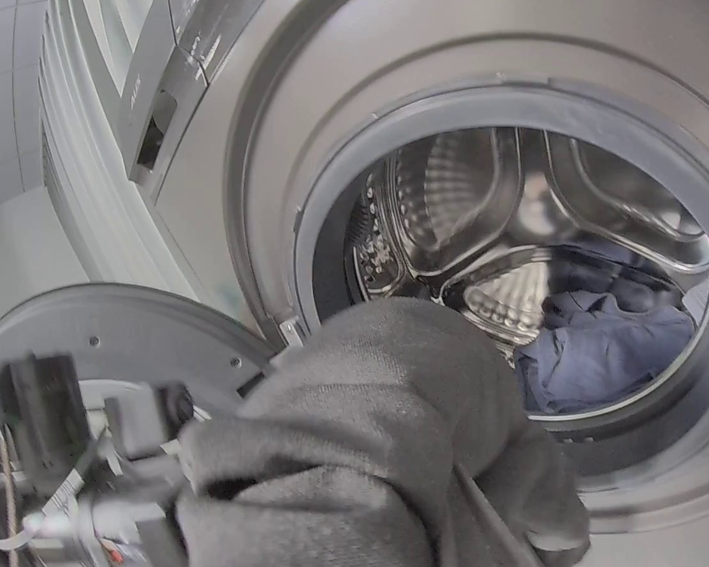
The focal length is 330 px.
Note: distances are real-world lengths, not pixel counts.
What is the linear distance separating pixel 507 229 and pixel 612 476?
33.2 centimetres

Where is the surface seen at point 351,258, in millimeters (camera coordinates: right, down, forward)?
(-3, -23, 308)

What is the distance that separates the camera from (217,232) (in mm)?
293

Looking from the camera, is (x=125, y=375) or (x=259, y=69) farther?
(x=125, y=375)

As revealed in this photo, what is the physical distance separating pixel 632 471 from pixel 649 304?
0.296m

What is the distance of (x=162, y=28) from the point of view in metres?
0.199

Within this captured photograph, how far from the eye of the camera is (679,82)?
0.074 m

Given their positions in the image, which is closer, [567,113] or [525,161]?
[567,113]

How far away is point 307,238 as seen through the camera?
0.227 meters

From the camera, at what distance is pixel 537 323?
0.482 metres

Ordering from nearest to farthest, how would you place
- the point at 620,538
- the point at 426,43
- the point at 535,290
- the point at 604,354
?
the point at 426,43, the point at 620,538, the point at 604,354, the point at 535,290

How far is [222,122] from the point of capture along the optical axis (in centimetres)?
21.3

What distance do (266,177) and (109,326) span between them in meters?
0.187

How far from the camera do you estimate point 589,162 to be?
31.6 cm

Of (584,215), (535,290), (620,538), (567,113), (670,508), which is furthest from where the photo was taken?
(535,290)

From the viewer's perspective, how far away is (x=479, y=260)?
48.6 cm

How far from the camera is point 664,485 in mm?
153

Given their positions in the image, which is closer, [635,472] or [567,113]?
[567,113]

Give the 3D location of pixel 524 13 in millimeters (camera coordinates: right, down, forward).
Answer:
(63, -108, 96)

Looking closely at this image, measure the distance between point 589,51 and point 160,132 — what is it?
0.327m

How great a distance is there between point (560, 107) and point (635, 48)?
0.128 ft

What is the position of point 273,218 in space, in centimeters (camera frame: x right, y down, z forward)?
(-6.2, -4.9, 25.0)

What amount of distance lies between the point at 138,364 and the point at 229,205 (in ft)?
0.520
